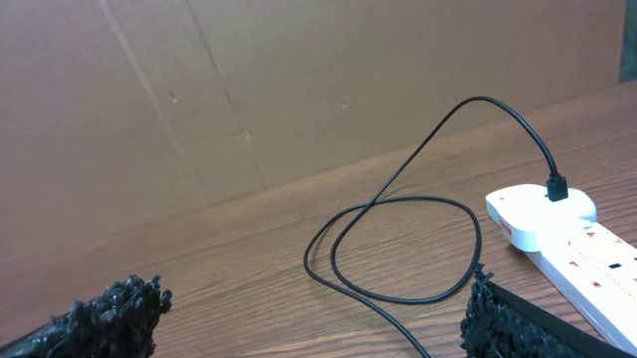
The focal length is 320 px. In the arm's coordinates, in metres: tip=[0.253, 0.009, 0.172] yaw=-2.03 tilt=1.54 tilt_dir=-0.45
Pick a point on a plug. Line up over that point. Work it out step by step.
Plug: pixel (555, 183)
Spot straight below the gripper: below the image
Gap right in the image ≈ 0.186 m
Gap up in the image ≈ 0.189 m
Image right, in the arm's axes = (cos(yaw), sin(yaw)) = (cos(-2.03), sin(-2.03)) = (-0.443, -0.896)
Image up, in the arm's axes = (-sin(yaw), cos(yaw)) = (0.896, -0.443)
Move = gap right × image right + gap up × image up = 0.186 × (-0.443, -0.896) + 0.189 × (0.896, -0.443) = (0.087, -0.250) m
Target = tip + move = (0.253, 0.009) + (0.087, -0.250) = (0.340, -0.241) m
Length of the move = √(0.087² + (-0.250)²) = 0.265 m
Lined up already (within 0.02 m)? 0.265 ≥ 0.02, so no
